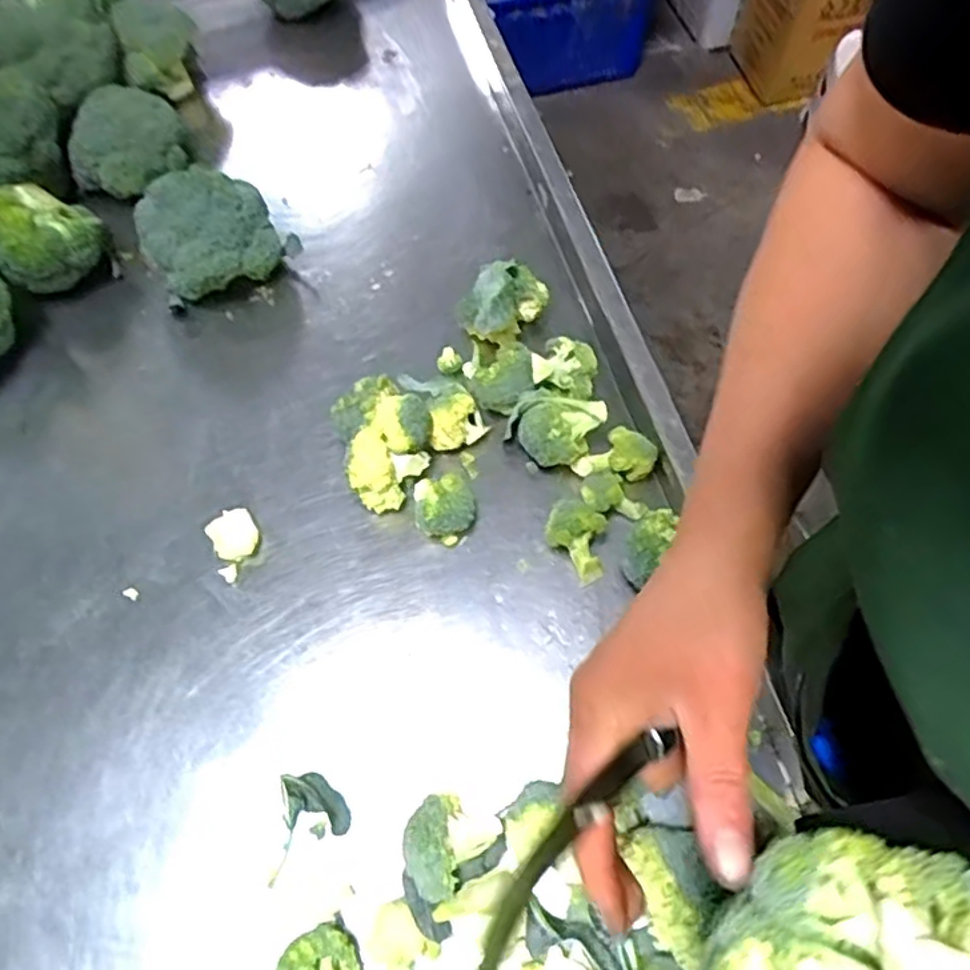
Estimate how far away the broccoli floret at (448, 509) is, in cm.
57.1
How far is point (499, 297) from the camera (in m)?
0.611
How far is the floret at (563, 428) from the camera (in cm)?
59.1
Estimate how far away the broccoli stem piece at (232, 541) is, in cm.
57.9
